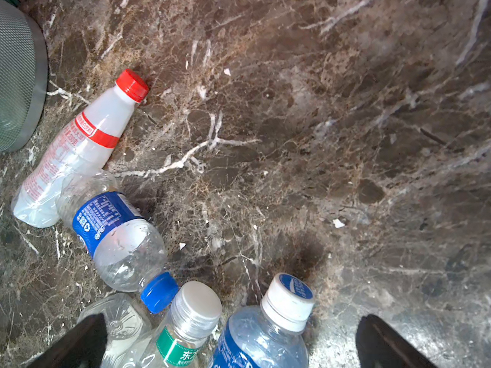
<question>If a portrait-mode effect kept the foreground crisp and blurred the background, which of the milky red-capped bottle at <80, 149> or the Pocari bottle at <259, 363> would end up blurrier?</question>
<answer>the milky red-capped bottle</answer>
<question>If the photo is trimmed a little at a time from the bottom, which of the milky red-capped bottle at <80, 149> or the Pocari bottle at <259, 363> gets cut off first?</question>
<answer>the Pocari bottle</answer>
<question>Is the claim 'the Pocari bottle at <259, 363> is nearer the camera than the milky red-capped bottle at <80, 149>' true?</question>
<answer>yes</answer>
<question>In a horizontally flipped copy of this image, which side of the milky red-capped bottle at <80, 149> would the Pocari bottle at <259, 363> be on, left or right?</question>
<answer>left</answer>
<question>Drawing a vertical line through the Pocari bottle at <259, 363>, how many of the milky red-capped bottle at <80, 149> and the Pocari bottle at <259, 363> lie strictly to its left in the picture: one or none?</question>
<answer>one</answer>
